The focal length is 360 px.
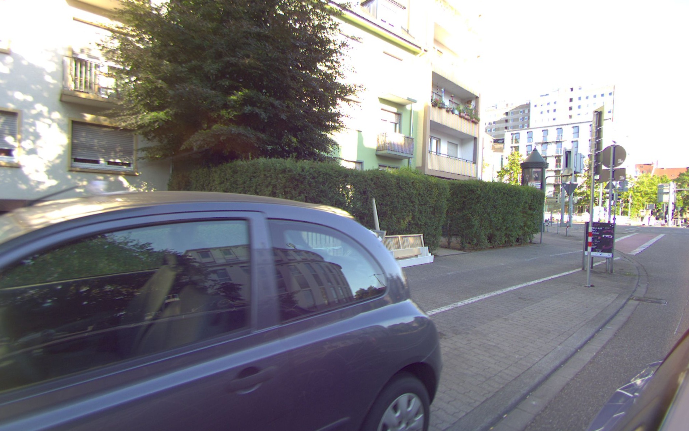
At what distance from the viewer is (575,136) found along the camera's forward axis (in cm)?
7017

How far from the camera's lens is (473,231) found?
12.2m

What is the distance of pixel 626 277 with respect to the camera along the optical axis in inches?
332

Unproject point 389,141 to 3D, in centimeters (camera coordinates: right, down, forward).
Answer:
(235, -373, 1867)

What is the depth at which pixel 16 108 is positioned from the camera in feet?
32.5

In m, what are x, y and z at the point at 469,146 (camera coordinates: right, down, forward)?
(9.03, -4.78, 26.06)

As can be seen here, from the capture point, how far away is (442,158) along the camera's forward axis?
2215 cm

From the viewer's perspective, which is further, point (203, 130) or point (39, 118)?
point (39, 118)

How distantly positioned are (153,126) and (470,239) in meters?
10.3

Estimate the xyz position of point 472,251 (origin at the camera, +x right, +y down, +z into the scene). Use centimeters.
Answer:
(417, 114, 1179)

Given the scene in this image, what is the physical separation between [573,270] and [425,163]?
1258 cm

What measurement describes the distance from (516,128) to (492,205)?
74.6 meters

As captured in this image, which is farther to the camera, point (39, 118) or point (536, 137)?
point (536, 137)

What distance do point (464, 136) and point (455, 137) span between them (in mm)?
1172

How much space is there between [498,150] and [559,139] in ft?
38.8

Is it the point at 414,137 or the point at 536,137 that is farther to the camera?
the point at 536,137

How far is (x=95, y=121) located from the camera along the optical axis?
1110cm

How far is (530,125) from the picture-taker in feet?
249

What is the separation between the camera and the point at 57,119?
34.4ft

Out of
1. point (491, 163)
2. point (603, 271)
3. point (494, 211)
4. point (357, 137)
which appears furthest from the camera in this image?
point (491, 163)

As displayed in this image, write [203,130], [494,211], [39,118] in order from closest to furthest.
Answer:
[203,130]
[39,118]
[494,211]

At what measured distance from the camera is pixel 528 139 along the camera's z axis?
7619cm

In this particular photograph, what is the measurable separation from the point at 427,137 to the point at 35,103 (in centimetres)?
1742
